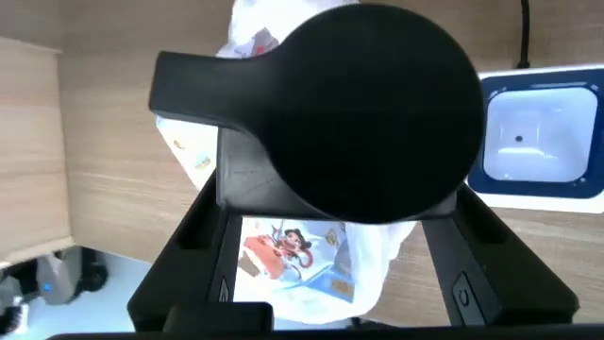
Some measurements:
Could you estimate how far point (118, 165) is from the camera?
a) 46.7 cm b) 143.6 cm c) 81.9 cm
a
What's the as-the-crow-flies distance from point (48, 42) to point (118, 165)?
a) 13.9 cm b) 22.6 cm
b
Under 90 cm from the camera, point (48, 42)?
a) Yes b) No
a
